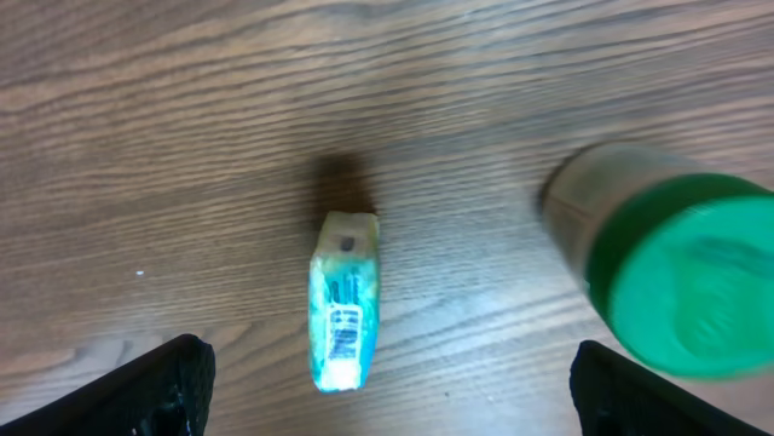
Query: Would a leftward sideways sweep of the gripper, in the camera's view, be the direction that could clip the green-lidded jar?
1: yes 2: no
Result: 2
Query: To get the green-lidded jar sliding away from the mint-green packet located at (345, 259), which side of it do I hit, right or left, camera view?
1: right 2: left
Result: 2
